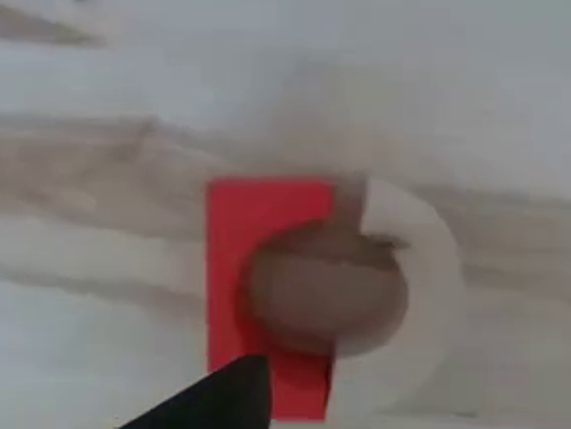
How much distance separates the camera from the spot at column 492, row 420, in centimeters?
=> 19 centimeters
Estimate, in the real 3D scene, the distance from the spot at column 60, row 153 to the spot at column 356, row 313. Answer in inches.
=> 4 inches
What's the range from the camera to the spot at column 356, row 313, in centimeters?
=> 19 centimeters
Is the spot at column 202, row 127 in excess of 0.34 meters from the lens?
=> Nope
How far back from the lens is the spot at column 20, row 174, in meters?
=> 0.19 meters
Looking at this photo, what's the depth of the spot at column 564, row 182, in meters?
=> 0.18 meters
